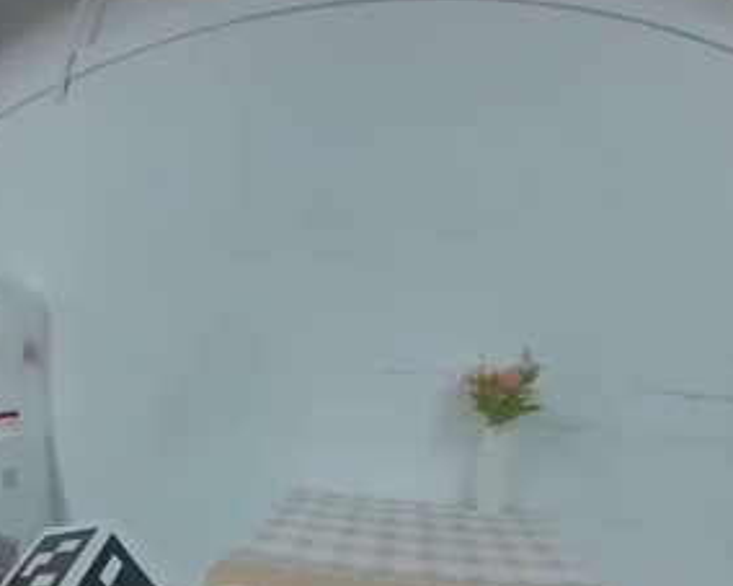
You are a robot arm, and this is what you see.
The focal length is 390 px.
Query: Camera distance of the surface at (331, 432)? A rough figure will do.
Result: 85 centimetres
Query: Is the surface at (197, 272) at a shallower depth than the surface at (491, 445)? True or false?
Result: false
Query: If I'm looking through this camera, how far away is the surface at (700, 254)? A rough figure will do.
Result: 80 centimetres
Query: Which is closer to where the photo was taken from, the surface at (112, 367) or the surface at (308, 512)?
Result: the surface at (308, 512)
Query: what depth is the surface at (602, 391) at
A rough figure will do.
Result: 78 centimetres
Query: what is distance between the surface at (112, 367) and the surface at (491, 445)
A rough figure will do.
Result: 102 centimetres
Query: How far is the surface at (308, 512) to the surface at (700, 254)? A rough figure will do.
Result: 107 centimetres
